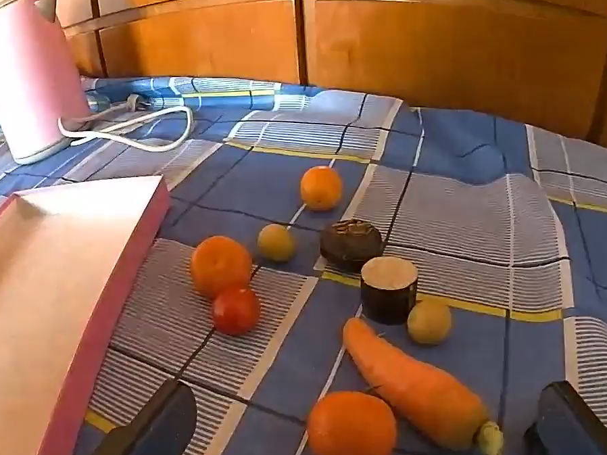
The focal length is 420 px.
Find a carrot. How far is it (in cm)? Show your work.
Pixel: (428, 396)
Edge pixels: (403, 416), (440, 368)
Apparent size = sqrt((440 - 403)**2 + (416 - 368)**2) = 61 px
True size ~ 2.9 cm
Distance from the camera = focal length * true size / apparent size = 420 * 2.9 / 61 = 20.0 cm
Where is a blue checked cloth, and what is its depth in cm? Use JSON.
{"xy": [597, 268], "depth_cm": 29.5}
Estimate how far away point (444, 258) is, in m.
0.301
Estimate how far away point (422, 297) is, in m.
0.272
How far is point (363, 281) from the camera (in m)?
0.250
